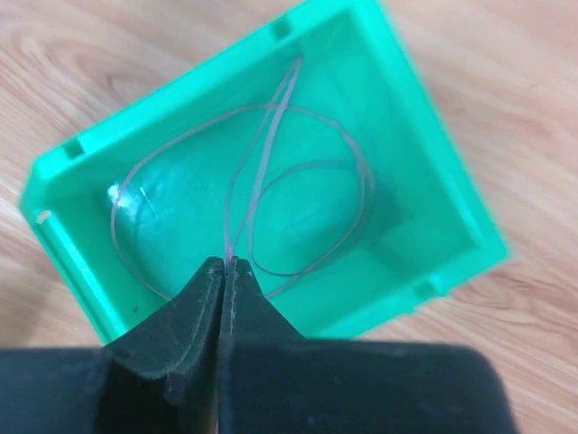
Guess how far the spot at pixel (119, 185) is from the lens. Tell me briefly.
It's roughly 0.237m from the lens.
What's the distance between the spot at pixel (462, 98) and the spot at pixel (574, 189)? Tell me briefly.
Approximately 0.079m.
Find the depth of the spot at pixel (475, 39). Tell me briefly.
The spot at pixel (475, 39) sits about 0.245m away.
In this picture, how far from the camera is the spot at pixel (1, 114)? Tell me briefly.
I'd estimate 0.230m.
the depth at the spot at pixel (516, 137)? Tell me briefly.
Looks like 0.253m.
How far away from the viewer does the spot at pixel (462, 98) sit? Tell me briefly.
The spot at pixel (462, 98) sits about 0.249m away.
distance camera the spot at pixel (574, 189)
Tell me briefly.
Depth: 0.259m.
